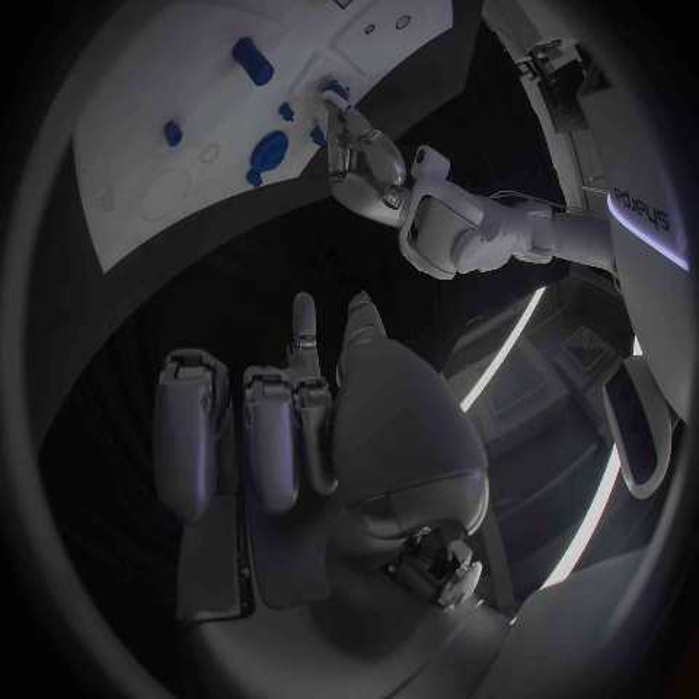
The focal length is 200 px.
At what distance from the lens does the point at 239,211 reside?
1.061ft

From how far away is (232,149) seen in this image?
16.8 centimetres

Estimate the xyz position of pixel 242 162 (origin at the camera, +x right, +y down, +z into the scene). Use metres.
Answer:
(-0.139, -0.205, 0.203)

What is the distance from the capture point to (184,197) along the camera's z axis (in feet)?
0.548

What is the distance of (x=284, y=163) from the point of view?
28.7 cm

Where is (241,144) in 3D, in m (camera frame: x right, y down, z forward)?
(-0.126, -0.201, 0.172)

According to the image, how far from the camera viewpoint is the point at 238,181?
0.232m

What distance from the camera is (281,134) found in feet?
0.659

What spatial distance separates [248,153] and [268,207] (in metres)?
0.232

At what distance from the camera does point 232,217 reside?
31.8 centimetres

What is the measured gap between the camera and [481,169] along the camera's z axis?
2.722 ft

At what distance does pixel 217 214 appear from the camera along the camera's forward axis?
27.0 centimetres

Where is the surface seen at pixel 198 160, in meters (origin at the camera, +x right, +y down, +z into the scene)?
(-0.158, -0.164, 0.141)
